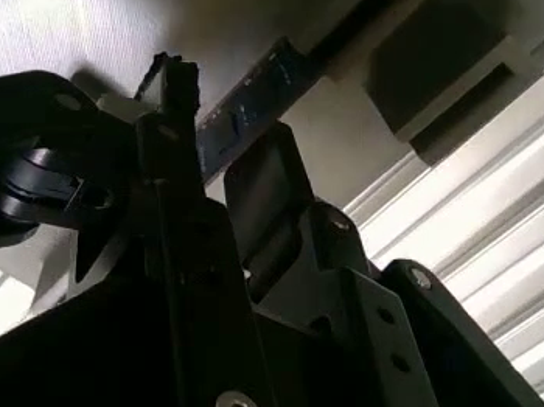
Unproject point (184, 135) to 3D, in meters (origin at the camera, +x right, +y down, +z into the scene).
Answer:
(-0.016, -0.012, 0.111)

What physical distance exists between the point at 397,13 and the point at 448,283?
0.12m

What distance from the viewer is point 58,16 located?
0.15m

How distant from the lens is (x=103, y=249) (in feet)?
0.33

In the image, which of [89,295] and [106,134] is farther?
[106,134]

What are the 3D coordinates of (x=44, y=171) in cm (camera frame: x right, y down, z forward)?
(-3.6, -0.5, 9.3)

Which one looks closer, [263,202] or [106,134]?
[106,134]

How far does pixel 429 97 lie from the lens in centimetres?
15.4

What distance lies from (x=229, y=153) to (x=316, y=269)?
5.5cm

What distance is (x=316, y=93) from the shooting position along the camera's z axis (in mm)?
170

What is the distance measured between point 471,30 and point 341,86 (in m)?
0.04

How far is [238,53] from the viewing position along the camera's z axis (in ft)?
0.53

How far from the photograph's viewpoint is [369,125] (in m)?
0.18

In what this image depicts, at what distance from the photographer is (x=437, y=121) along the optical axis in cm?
15.9

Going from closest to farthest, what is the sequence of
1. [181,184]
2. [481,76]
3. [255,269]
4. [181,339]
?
[181,339], [181,184], [255,269], [481,76]

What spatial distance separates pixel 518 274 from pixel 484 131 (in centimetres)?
6.2

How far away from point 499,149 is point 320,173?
0.06m

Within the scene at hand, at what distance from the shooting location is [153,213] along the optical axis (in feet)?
0.30

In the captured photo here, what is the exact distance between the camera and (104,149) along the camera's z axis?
0.10 m

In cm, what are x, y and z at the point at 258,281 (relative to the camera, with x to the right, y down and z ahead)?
(-0.3, 1.5, 12.4)

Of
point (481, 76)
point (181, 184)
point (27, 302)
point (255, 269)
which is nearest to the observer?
point (181, 184)
